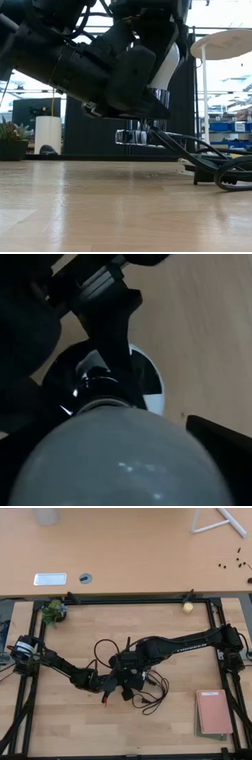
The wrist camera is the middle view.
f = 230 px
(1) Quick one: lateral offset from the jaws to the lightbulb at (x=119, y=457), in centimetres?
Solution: Left 0.6 centimetres
